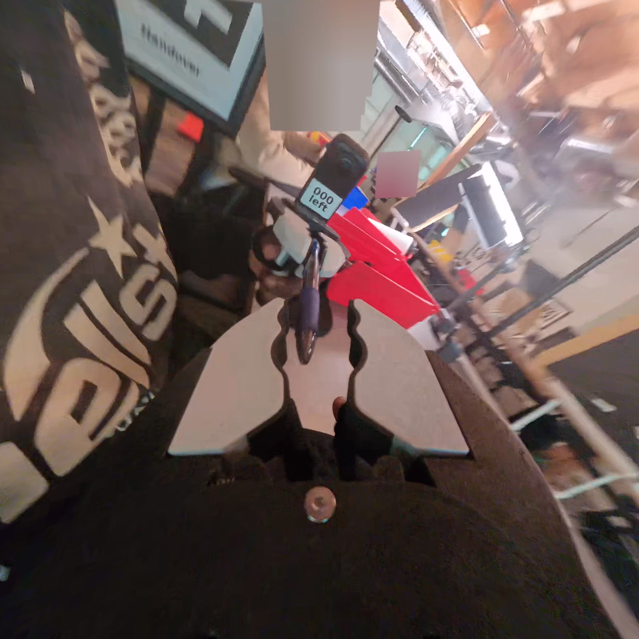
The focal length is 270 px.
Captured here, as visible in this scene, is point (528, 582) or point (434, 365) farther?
point (434, 365)

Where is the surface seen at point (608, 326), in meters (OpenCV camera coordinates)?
(0.609, 0.016, 0.565)

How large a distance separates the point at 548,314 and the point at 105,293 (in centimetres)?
362.1

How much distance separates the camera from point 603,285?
158.32 inches

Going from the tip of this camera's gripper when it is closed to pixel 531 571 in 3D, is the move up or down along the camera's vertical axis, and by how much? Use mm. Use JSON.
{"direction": "down", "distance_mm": 48}

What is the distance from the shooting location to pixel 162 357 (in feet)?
0.744

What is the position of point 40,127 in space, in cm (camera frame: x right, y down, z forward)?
(-17.0, -11.7, 16.3)

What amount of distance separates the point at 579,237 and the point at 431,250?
3.385 metres

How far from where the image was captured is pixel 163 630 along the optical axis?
3.7 centimetres

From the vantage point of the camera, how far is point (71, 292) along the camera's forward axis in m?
0.174

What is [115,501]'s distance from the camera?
2.10 inches

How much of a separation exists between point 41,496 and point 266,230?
0.767 feet

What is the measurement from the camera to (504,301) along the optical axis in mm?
2137

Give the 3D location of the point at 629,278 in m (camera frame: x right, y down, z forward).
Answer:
(4.442, -0.593, 3.837)

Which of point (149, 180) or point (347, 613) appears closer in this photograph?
point (347, 613)

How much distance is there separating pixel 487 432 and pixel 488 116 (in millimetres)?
6371

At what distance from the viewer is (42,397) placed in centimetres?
13.9

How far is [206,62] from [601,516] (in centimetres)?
246.4

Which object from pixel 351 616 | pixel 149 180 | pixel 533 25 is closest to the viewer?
pixel 351 616

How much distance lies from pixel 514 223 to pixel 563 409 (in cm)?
57.7

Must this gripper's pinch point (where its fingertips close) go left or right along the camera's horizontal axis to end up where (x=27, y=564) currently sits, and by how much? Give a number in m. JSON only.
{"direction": "left", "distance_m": 0.159}

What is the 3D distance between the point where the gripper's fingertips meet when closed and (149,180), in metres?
1.708

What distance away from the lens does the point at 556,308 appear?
2.746 m

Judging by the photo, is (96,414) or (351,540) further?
(96,414)

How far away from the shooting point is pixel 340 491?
5.2 cm

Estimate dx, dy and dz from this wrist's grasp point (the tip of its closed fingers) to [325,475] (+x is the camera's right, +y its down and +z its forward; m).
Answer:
(0.006, 0.149, 0.097)

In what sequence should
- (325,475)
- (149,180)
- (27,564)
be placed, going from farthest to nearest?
(149,180), (325,475), (27,564)
